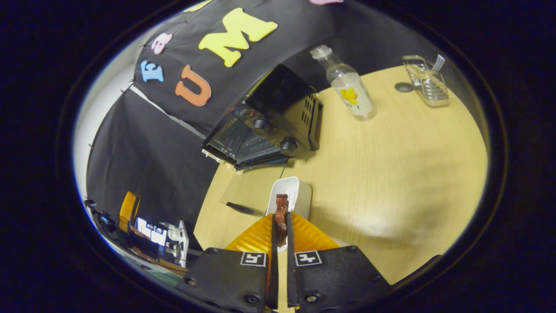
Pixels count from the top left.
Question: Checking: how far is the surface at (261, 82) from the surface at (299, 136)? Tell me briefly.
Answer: Straight line: 144 mm.

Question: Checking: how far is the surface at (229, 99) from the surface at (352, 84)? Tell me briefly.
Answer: Straight line: 711 mm.

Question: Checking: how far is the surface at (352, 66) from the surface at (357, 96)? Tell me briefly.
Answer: Straight line: 348 mm.

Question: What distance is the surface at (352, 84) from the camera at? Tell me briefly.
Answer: Its depth is about 178 mm.

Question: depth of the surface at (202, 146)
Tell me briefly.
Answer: Its depth is about 446 mm.

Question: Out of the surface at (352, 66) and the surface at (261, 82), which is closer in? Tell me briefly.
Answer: Pretty sure it's the surface at (261, 82).

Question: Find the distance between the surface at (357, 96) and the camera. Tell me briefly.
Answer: 194 mm from the camera.

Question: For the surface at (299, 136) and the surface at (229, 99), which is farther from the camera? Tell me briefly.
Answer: The surface at (229, 99) is more distant.

